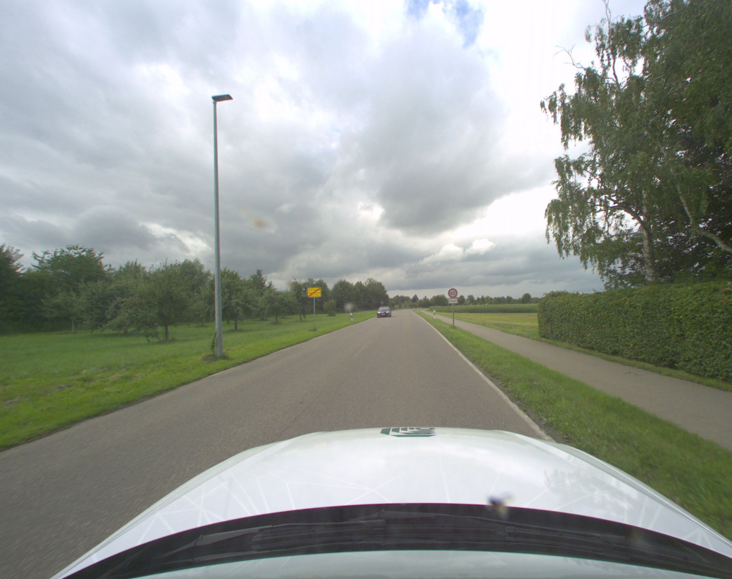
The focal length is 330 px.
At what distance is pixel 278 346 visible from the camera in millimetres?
13180

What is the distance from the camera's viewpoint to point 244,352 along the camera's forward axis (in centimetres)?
1241

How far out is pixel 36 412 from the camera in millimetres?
6054

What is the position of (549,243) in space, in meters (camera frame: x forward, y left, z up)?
(16.09, -9.44, 2.33)

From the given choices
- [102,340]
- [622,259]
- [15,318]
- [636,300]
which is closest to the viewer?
[636,300]

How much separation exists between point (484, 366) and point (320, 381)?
3.78 metres

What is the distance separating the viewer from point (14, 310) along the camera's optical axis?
41798 mm

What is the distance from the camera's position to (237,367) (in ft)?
30.5

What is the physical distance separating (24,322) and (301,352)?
48.2m

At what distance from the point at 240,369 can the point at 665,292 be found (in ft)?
39.7

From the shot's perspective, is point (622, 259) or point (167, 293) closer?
point (622, 259)

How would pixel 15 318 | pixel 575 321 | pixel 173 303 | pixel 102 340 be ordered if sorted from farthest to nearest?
1. pixel 15 318
2. pixel 102 340
3. pixel 173 303
4. pixel 575 321

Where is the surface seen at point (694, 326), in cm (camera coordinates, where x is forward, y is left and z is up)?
(753, -840, -91)

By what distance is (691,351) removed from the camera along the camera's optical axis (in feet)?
25.0

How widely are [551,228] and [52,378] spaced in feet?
64.2

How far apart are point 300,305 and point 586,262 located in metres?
40.9

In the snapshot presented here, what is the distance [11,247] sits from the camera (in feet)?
142

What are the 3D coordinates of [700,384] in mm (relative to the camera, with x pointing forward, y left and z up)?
(6992, -8005, -2235)

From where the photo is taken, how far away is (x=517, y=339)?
17.8 metres

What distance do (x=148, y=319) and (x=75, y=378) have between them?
14774 millimetres

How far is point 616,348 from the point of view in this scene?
10670 millimetres

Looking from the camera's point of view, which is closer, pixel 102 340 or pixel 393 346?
pixel 393 346

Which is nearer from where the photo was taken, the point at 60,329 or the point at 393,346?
the point at 393,346
